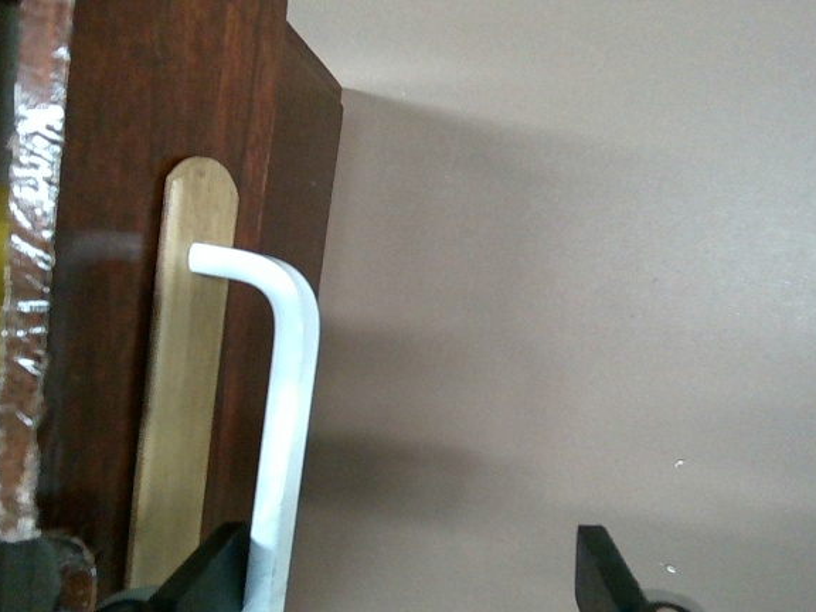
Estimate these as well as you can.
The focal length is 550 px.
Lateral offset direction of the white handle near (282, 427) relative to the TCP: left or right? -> left
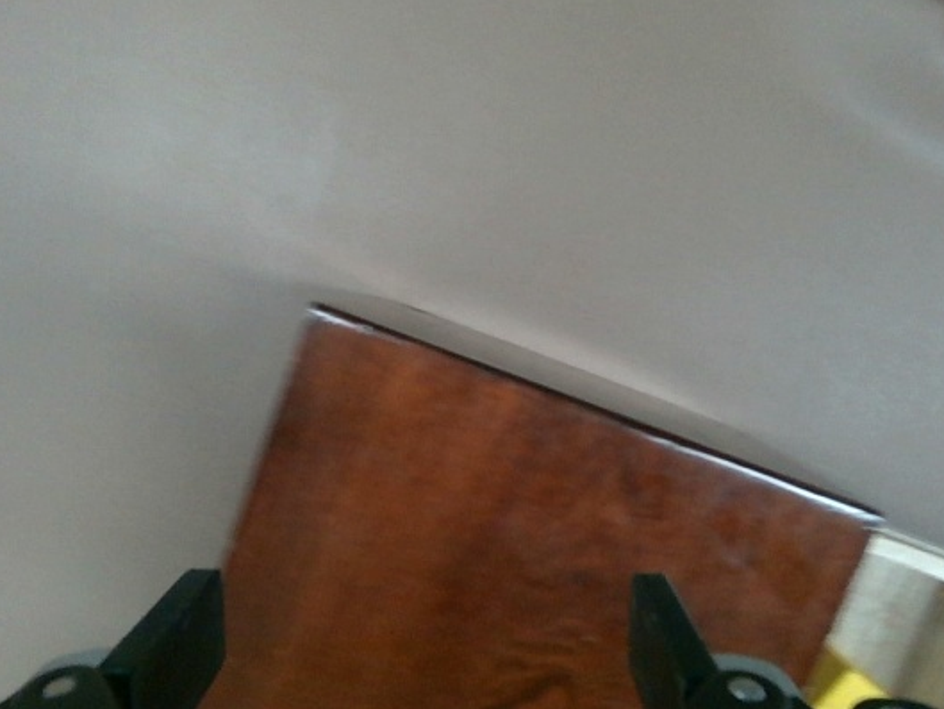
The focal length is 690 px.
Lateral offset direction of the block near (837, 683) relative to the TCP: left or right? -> right
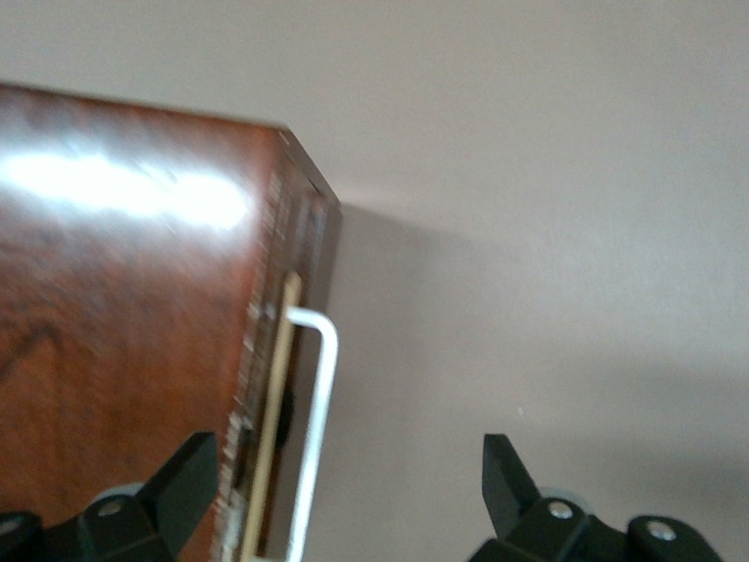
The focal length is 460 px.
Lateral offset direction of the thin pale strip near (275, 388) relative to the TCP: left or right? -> left
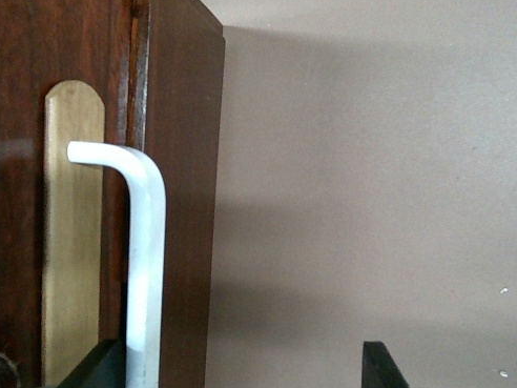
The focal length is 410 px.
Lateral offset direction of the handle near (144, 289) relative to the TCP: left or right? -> left
